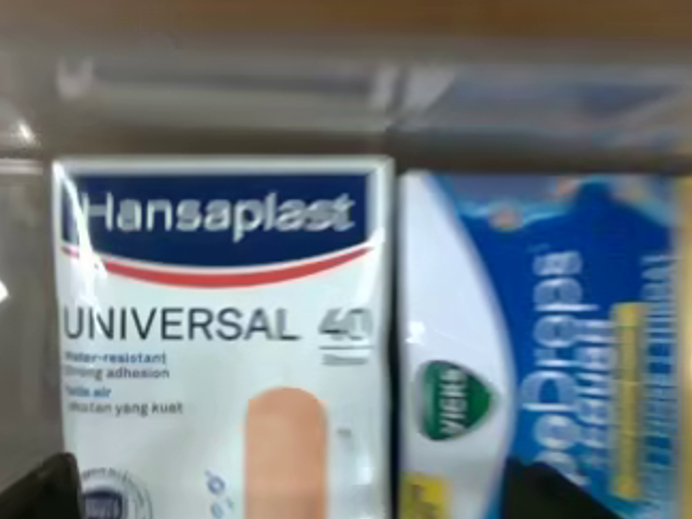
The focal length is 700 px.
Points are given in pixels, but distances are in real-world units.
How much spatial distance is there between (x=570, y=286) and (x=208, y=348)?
0.087 m

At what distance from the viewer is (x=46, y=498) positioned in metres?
0.079

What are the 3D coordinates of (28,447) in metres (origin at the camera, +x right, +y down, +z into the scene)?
(-0.096, 0.057, 0.208)

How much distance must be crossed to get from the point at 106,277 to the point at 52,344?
6.3 centimetres

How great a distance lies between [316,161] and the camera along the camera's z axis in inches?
6.36

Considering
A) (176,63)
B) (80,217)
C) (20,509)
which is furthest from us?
(176,63)

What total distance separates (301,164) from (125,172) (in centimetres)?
4.1

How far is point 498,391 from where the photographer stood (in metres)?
0.171

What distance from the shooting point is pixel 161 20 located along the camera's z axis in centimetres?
20.3

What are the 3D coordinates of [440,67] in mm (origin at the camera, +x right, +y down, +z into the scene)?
(28, -57, 204)

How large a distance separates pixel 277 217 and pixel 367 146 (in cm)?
5.6

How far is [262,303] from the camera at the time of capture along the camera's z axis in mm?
158

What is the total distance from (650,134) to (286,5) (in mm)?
114

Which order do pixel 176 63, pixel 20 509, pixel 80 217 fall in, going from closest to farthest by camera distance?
pixel 20 509 → pixel 80 217 → pixel 176 63

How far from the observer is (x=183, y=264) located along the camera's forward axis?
158 mm

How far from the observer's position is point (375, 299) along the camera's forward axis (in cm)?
16.2

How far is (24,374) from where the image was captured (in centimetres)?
20.7

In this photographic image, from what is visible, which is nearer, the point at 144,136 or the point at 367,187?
the point at 367,187

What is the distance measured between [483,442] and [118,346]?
0.294 feet

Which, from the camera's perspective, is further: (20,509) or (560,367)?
(560,367)

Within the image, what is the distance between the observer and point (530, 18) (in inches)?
8.04

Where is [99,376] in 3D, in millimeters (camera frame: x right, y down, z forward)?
(-57, 27, 158)

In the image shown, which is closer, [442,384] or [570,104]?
[442,384]
